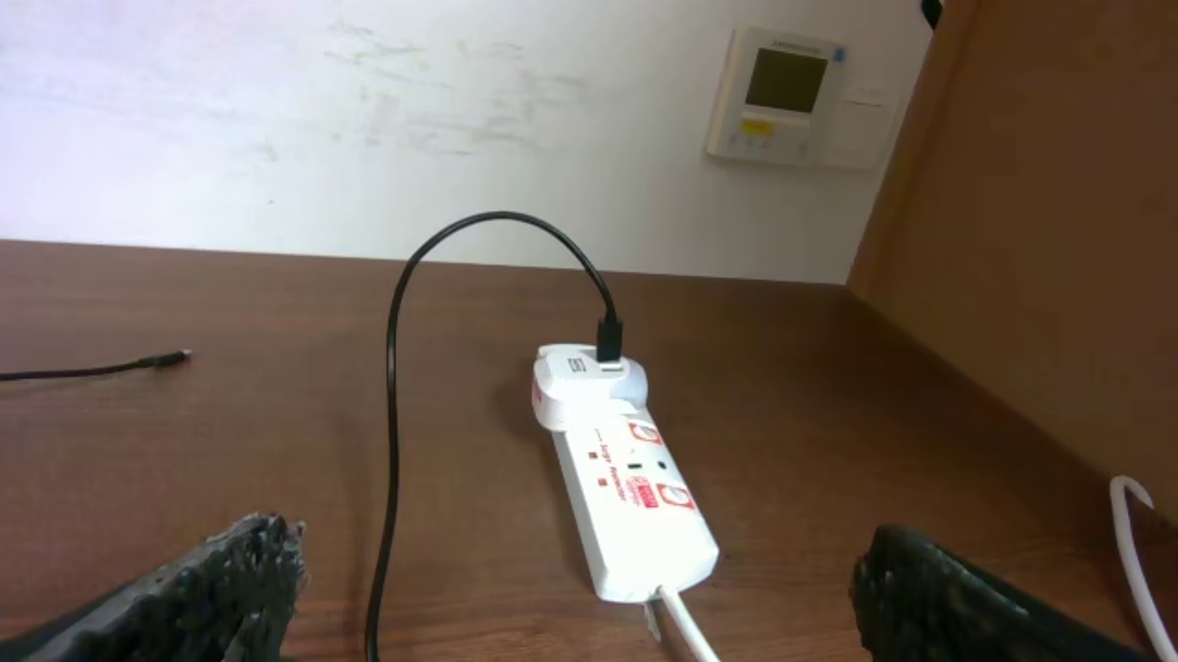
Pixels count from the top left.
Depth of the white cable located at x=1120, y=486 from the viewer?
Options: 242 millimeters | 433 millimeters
433 millimeters
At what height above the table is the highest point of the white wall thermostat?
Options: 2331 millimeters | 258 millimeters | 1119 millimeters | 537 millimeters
258 millimeters
